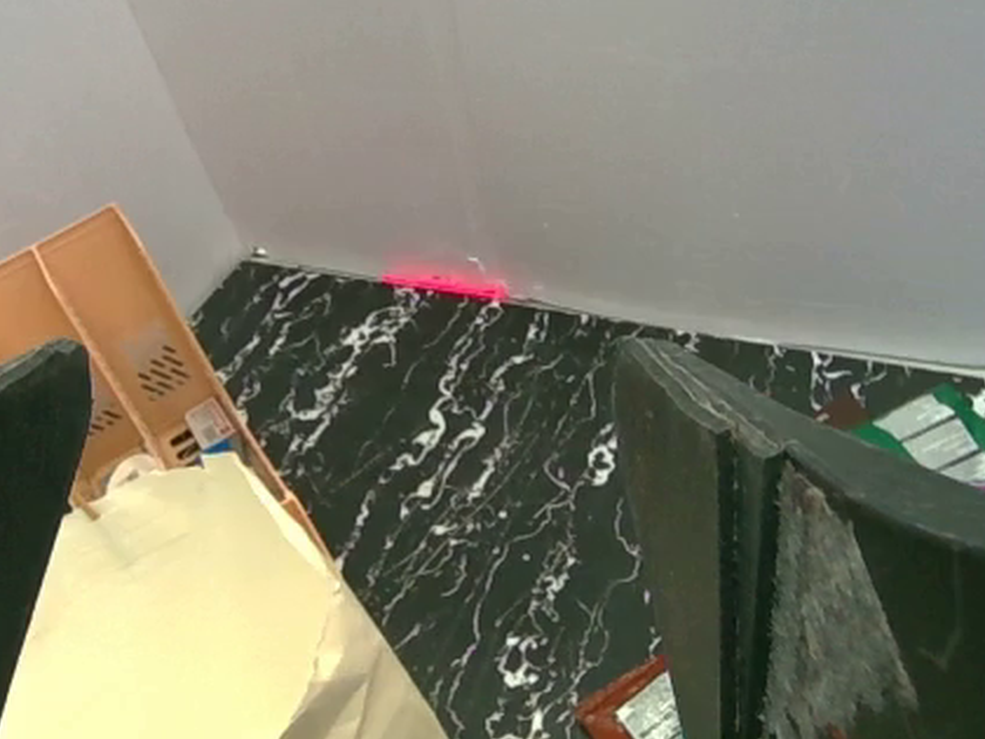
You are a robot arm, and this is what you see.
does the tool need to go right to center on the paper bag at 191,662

no

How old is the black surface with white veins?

The photo doesn't show how old that surface is.

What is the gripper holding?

Nothing, it looks open

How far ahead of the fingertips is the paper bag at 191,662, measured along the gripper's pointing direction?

4.5 cm

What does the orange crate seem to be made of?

It seems to be made of plastic.

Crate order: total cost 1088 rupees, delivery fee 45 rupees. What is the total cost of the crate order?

1088 rupees

